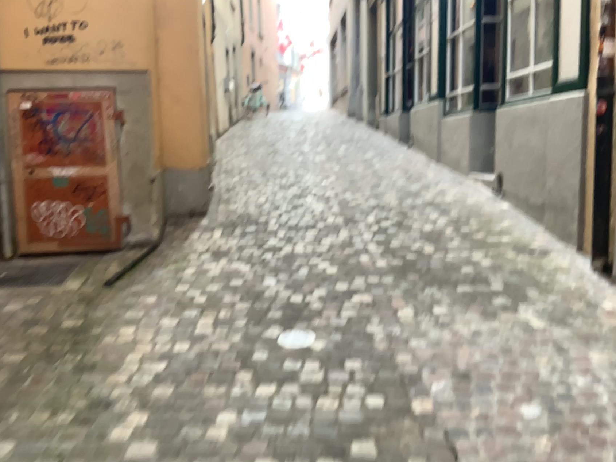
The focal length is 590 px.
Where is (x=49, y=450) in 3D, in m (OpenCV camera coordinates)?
(-0.94, 0.80, 2.15)

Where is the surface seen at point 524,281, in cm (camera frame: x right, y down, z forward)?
(142, 33, 388)

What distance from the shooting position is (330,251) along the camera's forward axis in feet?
14.9

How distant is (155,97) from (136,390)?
2885 millimetres

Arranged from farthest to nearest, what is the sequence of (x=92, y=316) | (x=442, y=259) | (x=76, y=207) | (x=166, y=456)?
1. (x=76, y=207)
2. (x=442, y=259)
3. (x=92, y=316)
4. (x=166, y=456)

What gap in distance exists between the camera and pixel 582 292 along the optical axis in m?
3.70

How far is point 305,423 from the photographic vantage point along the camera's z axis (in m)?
2.36

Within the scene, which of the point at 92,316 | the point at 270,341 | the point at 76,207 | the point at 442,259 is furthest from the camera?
the point at 76,207

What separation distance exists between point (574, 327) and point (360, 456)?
5.44ft

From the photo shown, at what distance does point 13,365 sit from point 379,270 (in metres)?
2.37

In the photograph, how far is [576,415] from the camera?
2.41m

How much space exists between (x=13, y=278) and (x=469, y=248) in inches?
130

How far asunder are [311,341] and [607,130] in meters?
2.37

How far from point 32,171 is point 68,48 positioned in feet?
3.29

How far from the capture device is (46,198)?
4698mm

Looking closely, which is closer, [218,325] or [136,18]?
[218,325]

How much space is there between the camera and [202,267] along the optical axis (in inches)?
165

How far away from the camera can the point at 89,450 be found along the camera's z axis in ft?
7.06

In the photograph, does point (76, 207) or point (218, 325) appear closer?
point (218, 325)

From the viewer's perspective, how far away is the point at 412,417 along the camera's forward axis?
2.41m

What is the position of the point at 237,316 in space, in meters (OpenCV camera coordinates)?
(-0.40, 0.49, 3.36)

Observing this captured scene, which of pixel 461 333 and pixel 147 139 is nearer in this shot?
pixel 461 333

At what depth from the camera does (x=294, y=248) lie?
4614 millimetres
